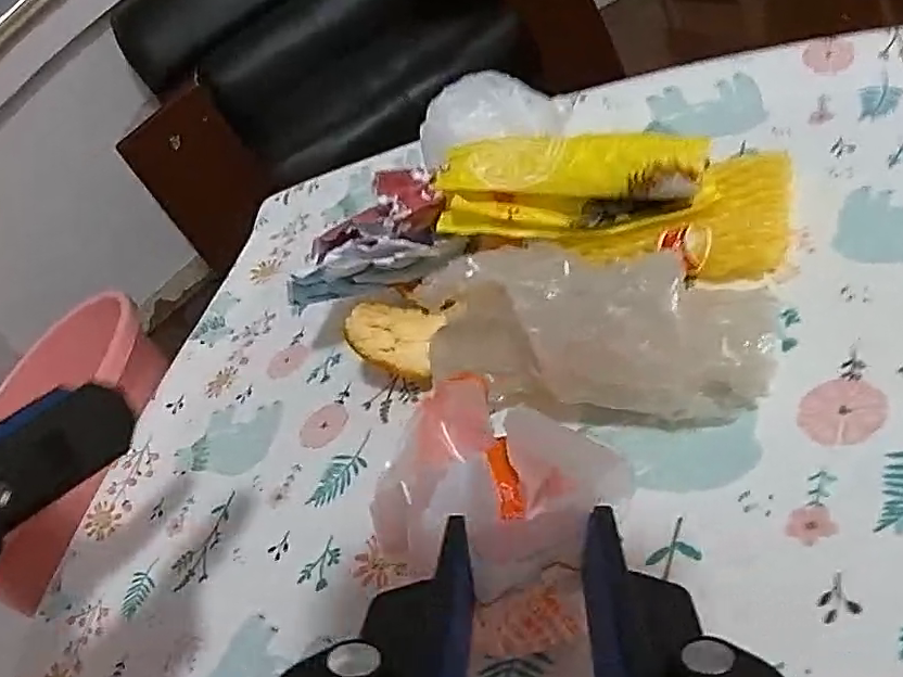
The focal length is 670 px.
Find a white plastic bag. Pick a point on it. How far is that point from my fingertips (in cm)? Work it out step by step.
Where the fingertips would meet: pixel (532, 545), depth ≈ 12.9 cm
White plastic bag: pixel (484, 103), depth ≈ 25.9 cm
Ahead = object depth - fingertip depth = 25.9 - 12.9 = 13.0 cm
Right of the fingertips ≈ -1.9 cm
Down from the fingertips ≈ -14.1 cm
Distance = sqrt(ahead^2 + right^2 + down^2) = sqrt(13.0^2 + (-1.9)^2 + (-14.1)^2) = 19.3 cm
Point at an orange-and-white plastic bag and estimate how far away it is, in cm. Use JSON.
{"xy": [526, 489], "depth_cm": 13.5}
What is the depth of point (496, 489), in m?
0.14
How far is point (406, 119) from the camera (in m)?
1.12
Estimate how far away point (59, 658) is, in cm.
21.6
